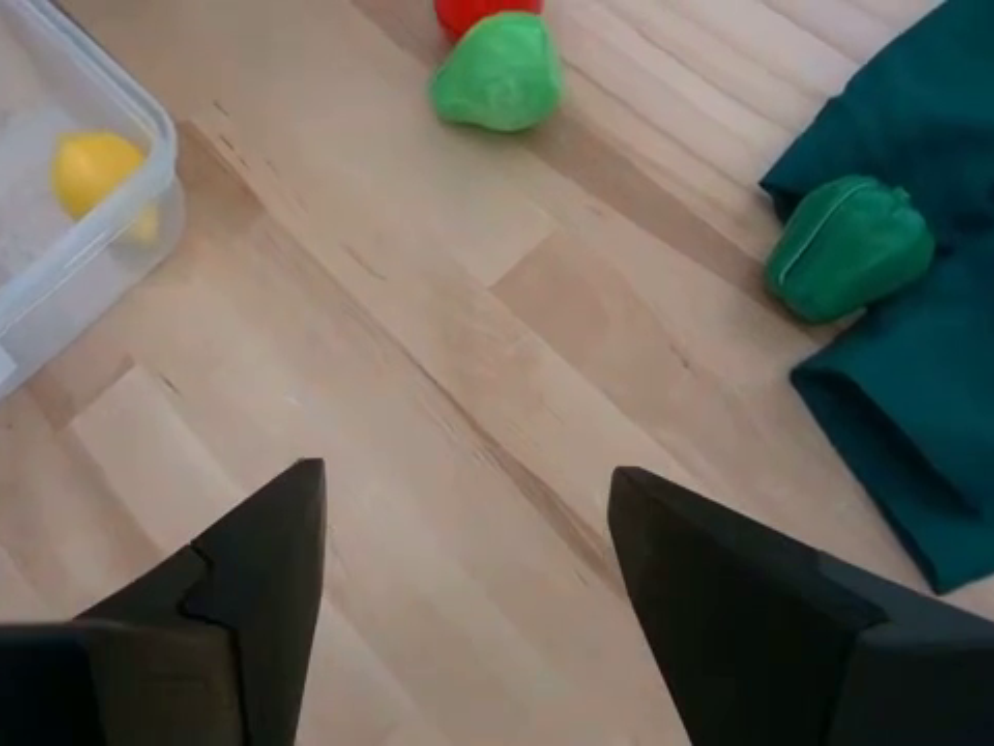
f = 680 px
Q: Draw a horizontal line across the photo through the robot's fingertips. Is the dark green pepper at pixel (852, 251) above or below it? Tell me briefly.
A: The dark green pepper at pixel (852, 251) appears above the robot's fingertips in the photo.
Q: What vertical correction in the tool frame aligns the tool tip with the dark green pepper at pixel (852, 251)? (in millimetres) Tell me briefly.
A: 12 mm up in the wrist view.
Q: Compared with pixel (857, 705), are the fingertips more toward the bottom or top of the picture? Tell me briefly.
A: The fingertips are closer to the top edge than pixel (857, 705).
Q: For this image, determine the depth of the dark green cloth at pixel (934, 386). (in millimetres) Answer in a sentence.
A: I'd say 243 mm.
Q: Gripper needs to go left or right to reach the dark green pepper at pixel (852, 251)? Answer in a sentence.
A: It's right for the dark green pepper at pixel (852, 251).
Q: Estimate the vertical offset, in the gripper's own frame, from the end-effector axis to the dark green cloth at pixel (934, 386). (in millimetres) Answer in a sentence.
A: For the arm to point straight at the dark green cloth at pixel (934, 386), its up/down shift in the gripper's frame is 32 mm down.
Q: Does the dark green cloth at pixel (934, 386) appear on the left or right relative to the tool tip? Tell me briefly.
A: Right.
